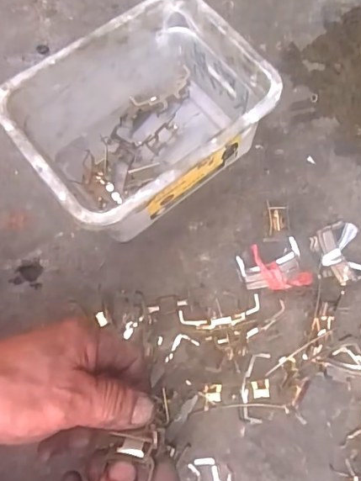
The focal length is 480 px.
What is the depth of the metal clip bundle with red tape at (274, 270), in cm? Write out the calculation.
Opposite edges: (244, 284), (311, 271)
Real span ≈ 5.8 cm
Span in the image = √((311 − 244)² + (284 − 271)²) = 68 px
Depth = focal length × real span ÷ span in the image = 480 × 5.8 ÷ 68 = 40.9 cm
